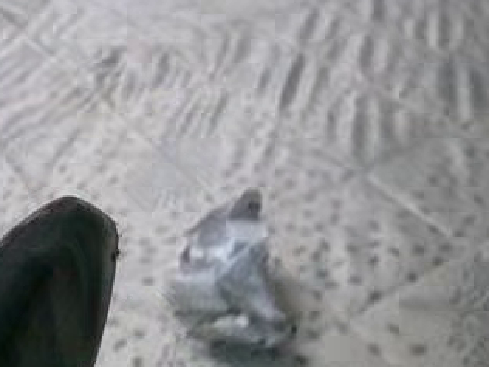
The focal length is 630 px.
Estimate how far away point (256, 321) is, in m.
0.30
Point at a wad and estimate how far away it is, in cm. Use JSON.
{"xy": [231, 277], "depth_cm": 30.2}
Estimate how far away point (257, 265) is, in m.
0.30
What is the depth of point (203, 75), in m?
0.58
